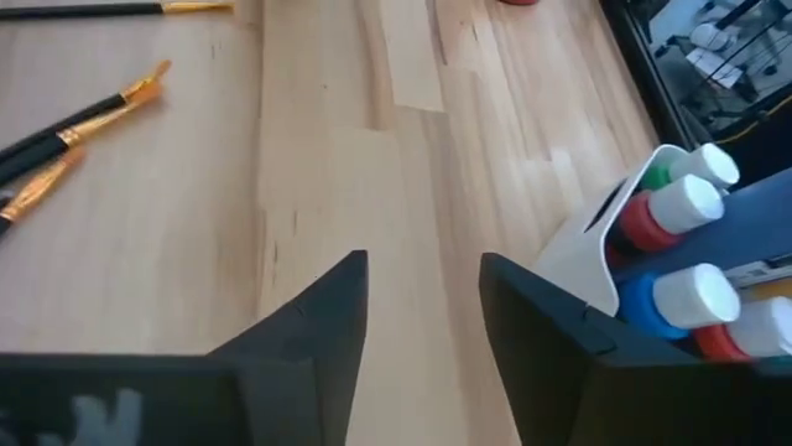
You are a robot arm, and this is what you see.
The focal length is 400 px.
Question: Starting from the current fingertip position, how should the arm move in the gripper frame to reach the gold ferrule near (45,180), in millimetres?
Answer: 174 millimetres left, 10 millimetres up, 86 millimetres forward

